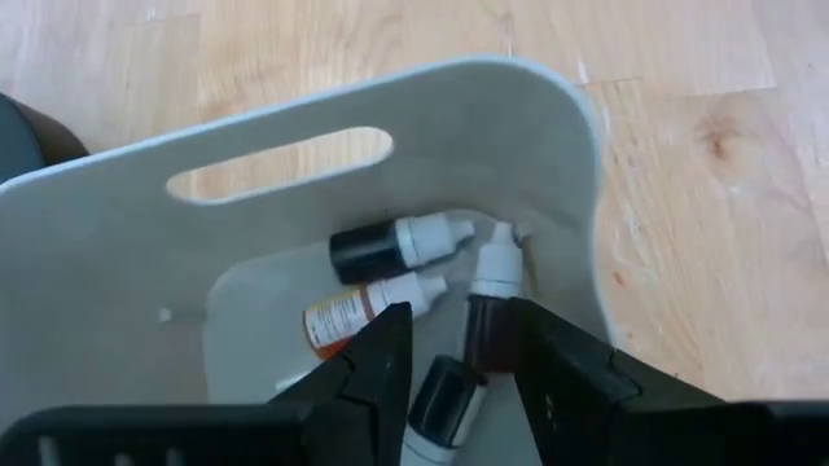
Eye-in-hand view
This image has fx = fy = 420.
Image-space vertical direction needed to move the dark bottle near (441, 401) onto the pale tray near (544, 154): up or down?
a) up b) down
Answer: a)
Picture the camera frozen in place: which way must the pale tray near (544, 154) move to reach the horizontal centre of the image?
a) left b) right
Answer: a)
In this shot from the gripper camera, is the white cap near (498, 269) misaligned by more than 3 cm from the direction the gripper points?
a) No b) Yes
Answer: a)
